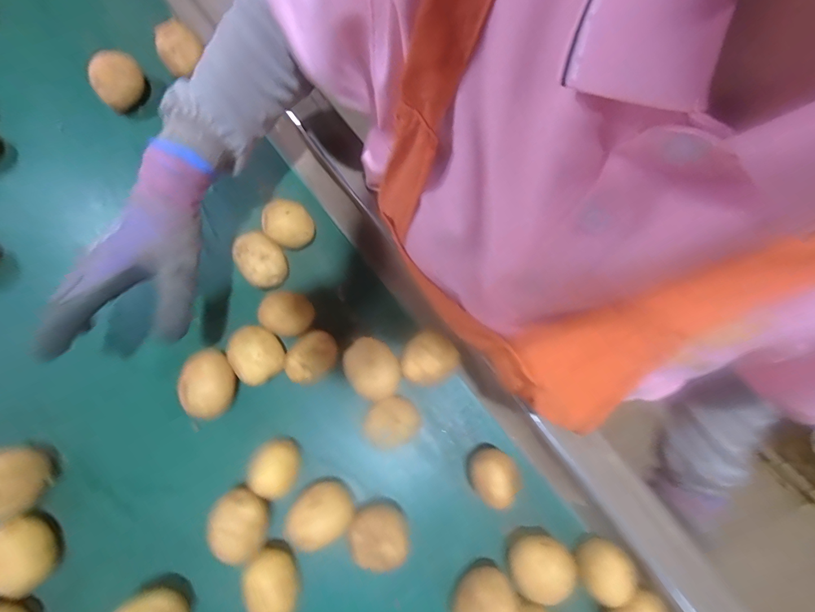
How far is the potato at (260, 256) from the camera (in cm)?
41.1
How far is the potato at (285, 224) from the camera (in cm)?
41.6
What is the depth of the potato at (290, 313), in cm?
39.6
